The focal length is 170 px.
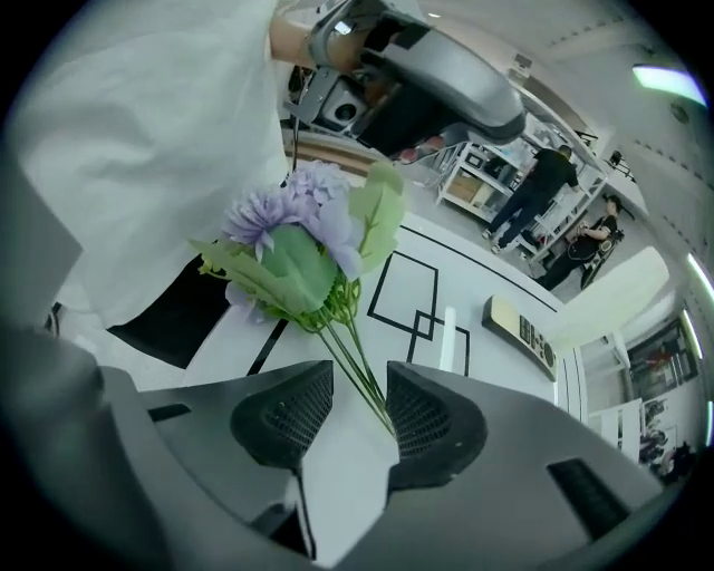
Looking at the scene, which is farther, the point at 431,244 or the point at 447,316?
the point at 431,244

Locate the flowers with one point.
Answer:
(292, 229)

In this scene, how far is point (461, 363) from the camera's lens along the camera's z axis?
14.1 cm

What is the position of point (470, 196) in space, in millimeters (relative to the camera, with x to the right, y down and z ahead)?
(1571, -1171, 2011)

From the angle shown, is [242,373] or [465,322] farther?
[465,322]

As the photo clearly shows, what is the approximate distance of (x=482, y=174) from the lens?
1744 mm

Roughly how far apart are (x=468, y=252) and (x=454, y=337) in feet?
0.509

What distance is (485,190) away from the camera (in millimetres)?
1854

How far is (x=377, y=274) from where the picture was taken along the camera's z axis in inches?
7.16

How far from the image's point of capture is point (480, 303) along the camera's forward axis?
0.188 metres

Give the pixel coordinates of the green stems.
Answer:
[355,358]

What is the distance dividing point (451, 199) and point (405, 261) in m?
2.518

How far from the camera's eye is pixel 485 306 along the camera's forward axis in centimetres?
17.9

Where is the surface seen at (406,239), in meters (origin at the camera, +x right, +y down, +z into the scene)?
(0.065, -0.056, 0.227)

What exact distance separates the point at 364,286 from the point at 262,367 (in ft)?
0.383

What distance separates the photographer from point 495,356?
0.150 meters

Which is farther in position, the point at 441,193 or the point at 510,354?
the point at 441,193

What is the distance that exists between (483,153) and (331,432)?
2.829m

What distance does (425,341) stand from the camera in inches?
5.84
